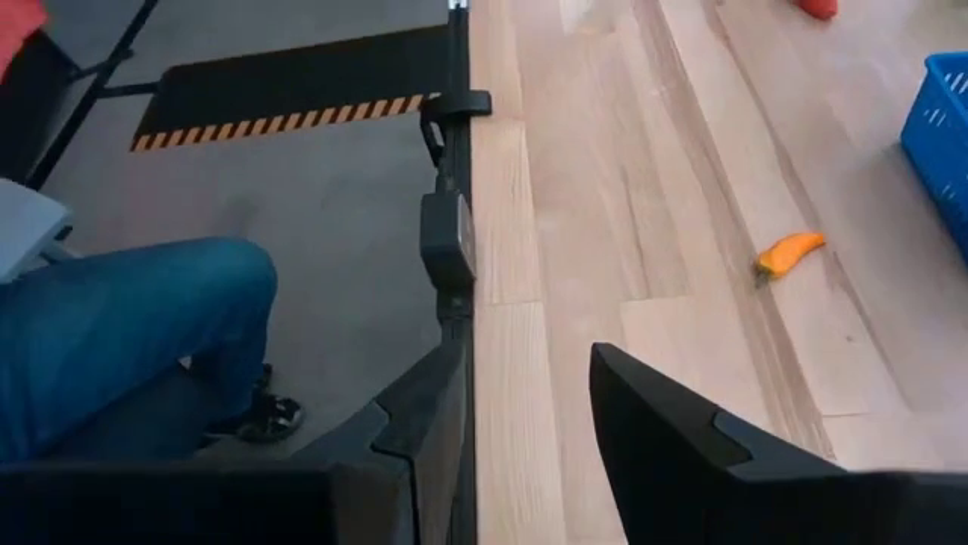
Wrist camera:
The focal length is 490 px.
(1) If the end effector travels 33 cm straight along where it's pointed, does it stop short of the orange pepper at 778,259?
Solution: No
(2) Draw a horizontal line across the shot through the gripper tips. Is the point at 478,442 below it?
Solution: Yes
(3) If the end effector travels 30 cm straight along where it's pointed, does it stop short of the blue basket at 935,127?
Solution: No
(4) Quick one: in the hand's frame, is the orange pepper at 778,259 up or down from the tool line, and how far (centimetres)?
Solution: Down by 4.0 cm
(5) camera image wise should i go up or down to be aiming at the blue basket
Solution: Up
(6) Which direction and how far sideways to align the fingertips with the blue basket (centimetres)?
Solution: Right by 27.0 cm
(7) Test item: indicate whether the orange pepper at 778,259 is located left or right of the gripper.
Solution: Right
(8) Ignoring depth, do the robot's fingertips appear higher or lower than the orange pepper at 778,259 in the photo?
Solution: Lower
